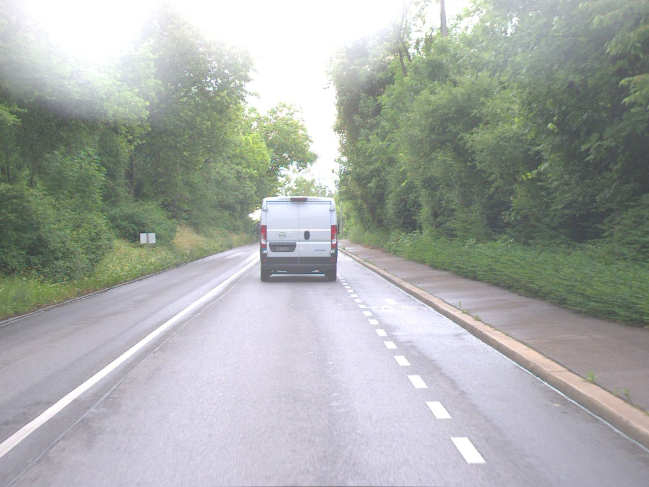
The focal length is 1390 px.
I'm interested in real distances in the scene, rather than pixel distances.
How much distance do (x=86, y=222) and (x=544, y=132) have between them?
14.7 meters

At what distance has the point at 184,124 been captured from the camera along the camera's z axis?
2976 inches

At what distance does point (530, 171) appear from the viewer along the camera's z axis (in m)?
30.3

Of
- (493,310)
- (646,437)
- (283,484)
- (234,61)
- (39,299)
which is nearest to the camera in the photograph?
(283,484)

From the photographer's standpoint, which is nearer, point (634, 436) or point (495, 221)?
point (634, 436)

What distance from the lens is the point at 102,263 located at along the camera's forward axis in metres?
36.9

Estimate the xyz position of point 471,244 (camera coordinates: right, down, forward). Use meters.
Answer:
(3.98, 0.04, 37.50)

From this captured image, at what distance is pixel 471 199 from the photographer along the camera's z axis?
3931cm

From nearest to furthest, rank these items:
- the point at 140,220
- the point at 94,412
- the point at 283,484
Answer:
the point at 283,484 < the point at 94,412 < the point at 140,220

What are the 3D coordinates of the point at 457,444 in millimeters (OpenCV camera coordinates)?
(909, 1363, 9485)

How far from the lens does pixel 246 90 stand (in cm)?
7890

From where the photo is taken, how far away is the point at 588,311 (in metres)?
19.6

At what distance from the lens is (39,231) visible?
105ft

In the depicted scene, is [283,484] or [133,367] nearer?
[283,484]

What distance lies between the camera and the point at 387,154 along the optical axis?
191 feet

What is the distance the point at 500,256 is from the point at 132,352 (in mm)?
13539

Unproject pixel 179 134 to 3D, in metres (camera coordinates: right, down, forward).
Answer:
(-7.86, -5.84, 75.13)

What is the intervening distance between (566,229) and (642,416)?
18044mm

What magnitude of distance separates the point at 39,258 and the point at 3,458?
23.3 meters

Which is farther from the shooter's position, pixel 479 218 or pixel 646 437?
pixel 479 218

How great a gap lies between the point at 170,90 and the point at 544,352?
56.6 meters

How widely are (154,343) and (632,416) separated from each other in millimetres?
8772

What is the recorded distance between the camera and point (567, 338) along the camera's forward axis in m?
15.8
